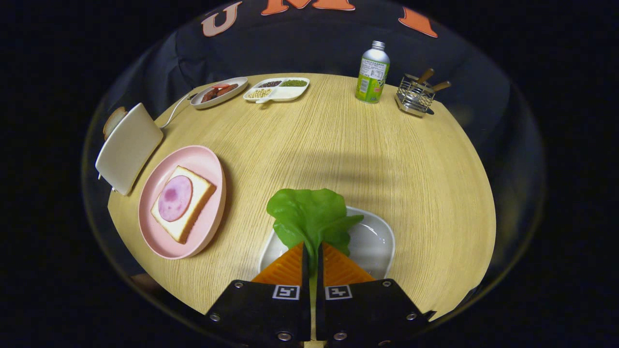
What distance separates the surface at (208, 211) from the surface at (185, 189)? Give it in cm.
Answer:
5.2 cm
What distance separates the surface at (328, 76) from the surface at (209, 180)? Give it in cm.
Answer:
49.2 cm
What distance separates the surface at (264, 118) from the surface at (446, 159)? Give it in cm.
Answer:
37.5 cm
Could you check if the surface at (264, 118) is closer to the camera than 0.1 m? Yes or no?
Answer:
no
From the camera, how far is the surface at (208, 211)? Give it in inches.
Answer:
6.8 in
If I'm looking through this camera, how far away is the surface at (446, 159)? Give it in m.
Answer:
0.227 m
